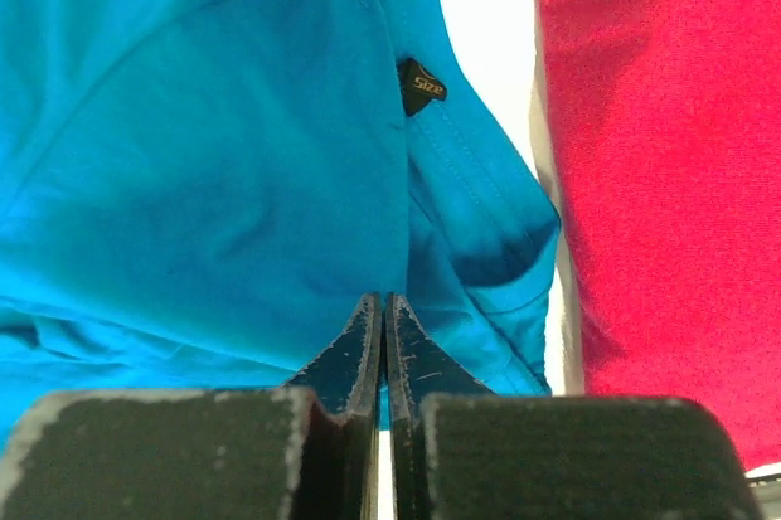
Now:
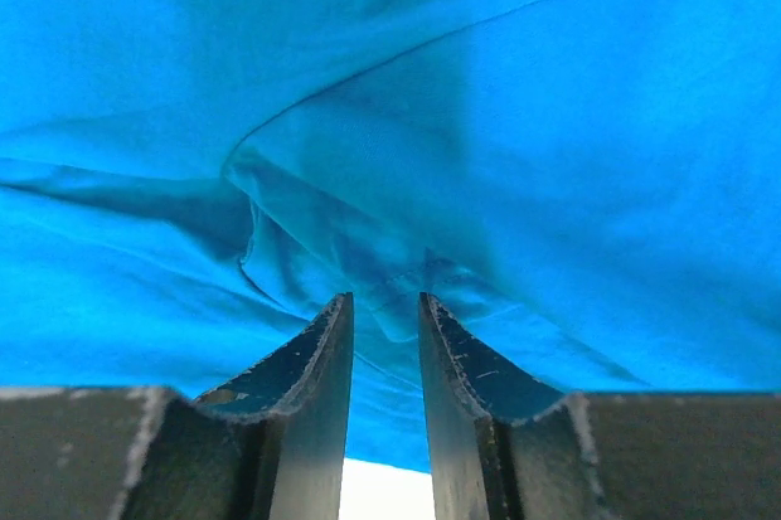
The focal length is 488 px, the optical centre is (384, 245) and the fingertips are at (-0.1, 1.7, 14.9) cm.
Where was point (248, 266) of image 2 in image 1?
[44, 343]
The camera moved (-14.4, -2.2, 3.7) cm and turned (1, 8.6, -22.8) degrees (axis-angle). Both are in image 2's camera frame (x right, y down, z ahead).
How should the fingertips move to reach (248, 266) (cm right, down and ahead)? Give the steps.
Same point in image 1: (44, 343)
Lens distortion: small
Corrected for the turn = (44, 343) rotated by (-1, -8.6, 22.8) degrees = (-93, 191)
Parallax in x = -93 - 248 = -341 px
Pixels from centre = -93 - 384 = -477 px
Depth = (focal length * move right - pixels from centre * move ahead) / parallax = (488 * (-14.4) - (-477) * 3.7) / (-341) = (-7027.2 - (-1764.9)) / (-341) = -5262.3 / (-341) = 15.4 cm
Right of the camera = (x - centre x) * depth / focal length = (248 - 384) * 15.4 / 488 = -4.3 cm
Down from the camera = (y - centre y) * depth / focal length = (266 - 245) * 15.4 / 488 = 0.7 cm
Offset = (right, down, depth) - fingertips = (-4.3, 0.7, 15.4) - (-0.1, 1.7, 14.9) = (-4.2, -1.0, 0.5) cm
Between the fingers? maybe
